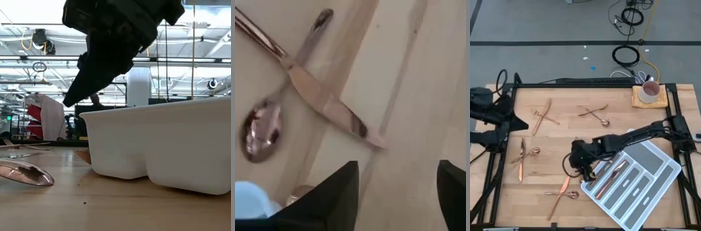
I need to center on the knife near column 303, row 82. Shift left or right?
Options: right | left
left
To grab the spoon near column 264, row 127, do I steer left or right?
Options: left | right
left
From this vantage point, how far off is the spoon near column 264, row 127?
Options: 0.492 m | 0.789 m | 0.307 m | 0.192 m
0.192 m
